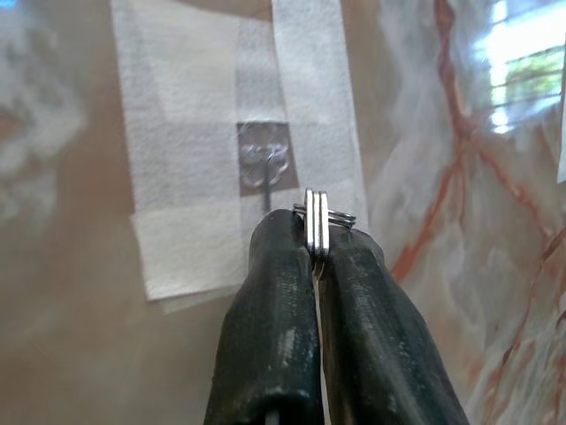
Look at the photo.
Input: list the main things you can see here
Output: black gripper fingers, shiny metal rings, whitish tape, a clear blob, marbled surface
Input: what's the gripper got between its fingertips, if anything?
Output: a small bunch of silvery metal rings or coils
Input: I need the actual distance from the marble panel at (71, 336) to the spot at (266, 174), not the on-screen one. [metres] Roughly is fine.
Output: 0.08
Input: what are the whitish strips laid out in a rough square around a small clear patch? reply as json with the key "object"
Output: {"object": "tape"}
